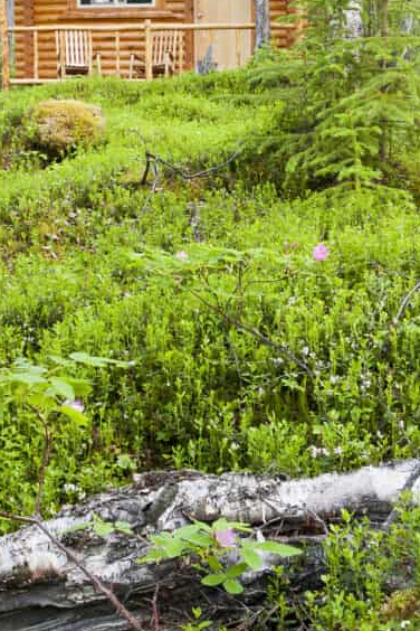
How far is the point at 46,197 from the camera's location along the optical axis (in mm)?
7016

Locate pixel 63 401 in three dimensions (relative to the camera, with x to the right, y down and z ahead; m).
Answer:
(-0.50, 0.29, 2.59)

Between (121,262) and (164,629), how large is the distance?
10.1 ft

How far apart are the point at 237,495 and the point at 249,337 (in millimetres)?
1319

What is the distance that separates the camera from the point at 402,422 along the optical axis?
11.1 feet

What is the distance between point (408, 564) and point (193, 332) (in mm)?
1837

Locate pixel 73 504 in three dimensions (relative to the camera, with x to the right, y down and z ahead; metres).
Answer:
(-0.56, 0.76, 3.12)

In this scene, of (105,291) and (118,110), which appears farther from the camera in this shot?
(118,110)

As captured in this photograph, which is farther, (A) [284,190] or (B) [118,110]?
(B) [118,110]

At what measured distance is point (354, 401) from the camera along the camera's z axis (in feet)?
11.7

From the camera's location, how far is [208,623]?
7.63ft

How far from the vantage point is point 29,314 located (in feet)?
15.3

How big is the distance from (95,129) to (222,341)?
19.3 feet

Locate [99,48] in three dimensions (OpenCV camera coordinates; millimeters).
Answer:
(-2642, -6412, 17681)

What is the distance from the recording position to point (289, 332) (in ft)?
13.0

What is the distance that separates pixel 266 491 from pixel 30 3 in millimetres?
17703

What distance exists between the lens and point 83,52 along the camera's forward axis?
16.5 metres

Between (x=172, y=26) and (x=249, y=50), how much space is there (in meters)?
3.03

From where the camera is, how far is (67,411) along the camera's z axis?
2.19 meters

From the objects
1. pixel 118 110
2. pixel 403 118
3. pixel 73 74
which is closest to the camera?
pixel 403 118

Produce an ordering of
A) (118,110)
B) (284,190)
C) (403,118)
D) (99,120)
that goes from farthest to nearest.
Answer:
(118,110), (99,120), (284,190), (403,118)

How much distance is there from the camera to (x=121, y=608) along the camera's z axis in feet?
7.09

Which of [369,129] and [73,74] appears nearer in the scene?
[369,129]
